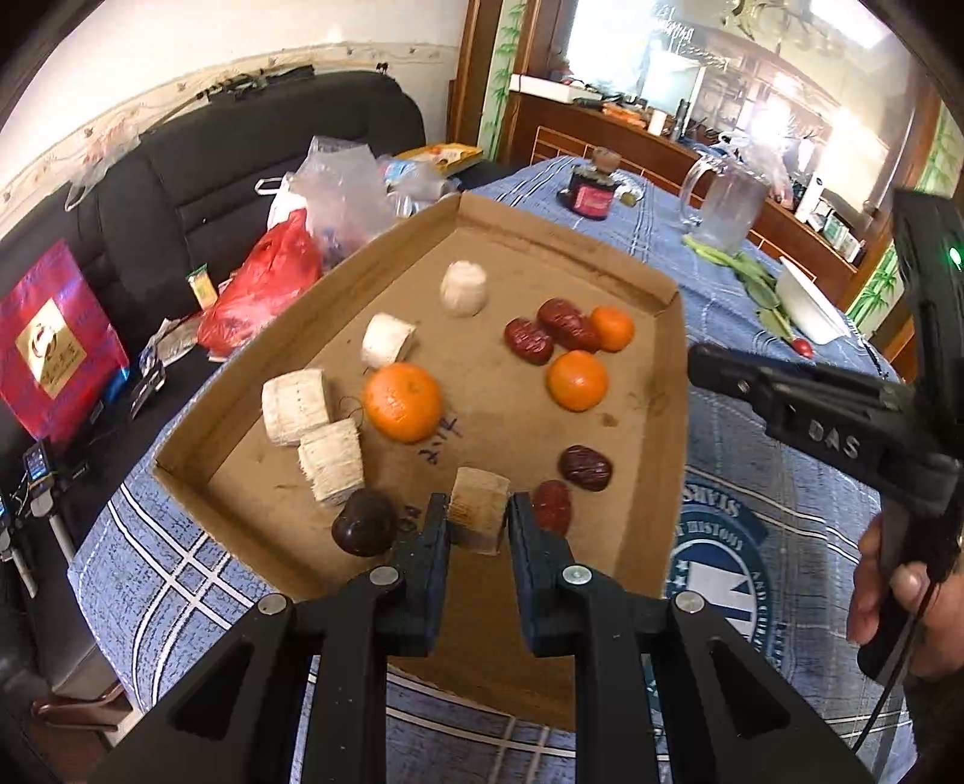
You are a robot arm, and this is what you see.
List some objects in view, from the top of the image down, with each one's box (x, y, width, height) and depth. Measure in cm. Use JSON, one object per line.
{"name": "clear glass pitcher", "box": [680, 154, 91, 100], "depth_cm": 33.9}
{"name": "dark glass jar", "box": [557, 165, 61, 55], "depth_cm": 37.1}
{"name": "cardboard box", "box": [154, 194, 534, 534], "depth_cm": 14.3}
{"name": "red plastic bag", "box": [198, 209, 124, 148], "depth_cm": 52.3}
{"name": "green leafy vegetable", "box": [738, 274, 43, 36], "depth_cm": 36.2}
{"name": "dried red date", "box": [537, 298, 64, 55], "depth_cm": 21.6}
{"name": "green leafy vegetable", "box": [757, 309, 37, 33], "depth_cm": 34.3}
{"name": "dried red date", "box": [504, 318, 50, 47], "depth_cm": 20.9}
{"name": "dried red date", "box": [558, 445, 55, 47], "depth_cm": 17.0}
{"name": "dried red date", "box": [532, 479, 40, 57], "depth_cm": 15.4}

